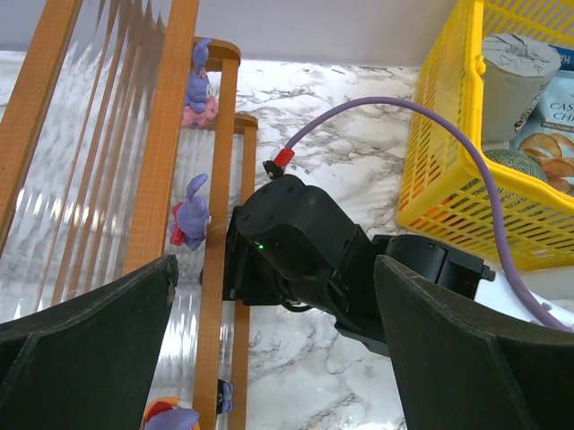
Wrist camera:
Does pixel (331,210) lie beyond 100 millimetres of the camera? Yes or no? Yes
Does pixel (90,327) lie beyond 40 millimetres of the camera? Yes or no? Yes
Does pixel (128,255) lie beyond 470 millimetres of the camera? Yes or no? No
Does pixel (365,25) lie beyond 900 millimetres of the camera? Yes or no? No
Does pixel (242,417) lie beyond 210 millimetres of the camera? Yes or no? Yes
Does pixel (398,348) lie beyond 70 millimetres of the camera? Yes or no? Yes
